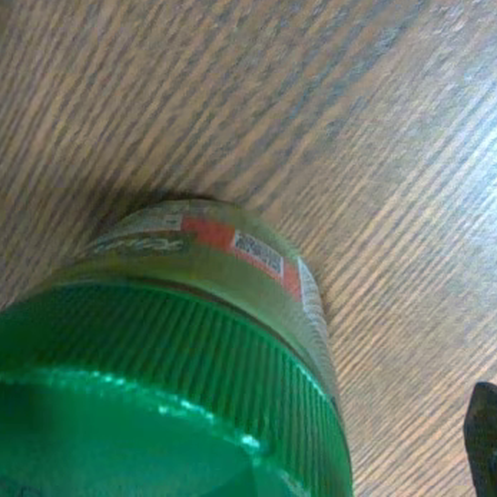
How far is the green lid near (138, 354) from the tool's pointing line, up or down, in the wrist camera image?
4.0cm up.
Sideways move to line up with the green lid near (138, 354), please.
0.9cm to the left.
